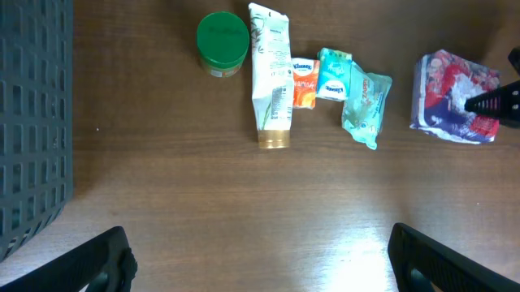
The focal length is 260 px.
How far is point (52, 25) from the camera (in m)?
0.312
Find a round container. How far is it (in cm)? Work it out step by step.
Location: (223, 33)
Edges: (197, 45), (248, 42)
Size in pixels = √((248 - 197)² + (45 - 42)²) = 51 px
Physical size ≈ 6.4 cm
Depth = focal length · physical size / size in pixels = 260 · 6.4 / 51 = 32.6 cm
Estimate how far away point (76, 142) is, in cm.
38.1
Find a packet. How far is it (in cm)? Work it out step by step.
Location: (363, 106)
Edges: (356, 140), (372, 73)
Size in pixels = √((372 - 356)² + (140 - 73)²) = 69 px
Physical size ≈ 11.2 cm
Depth = focal length · physical size / size in pixels = 260 · 11.2 / 69 = 42.2 cm
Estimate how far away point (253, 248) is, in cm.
42.9
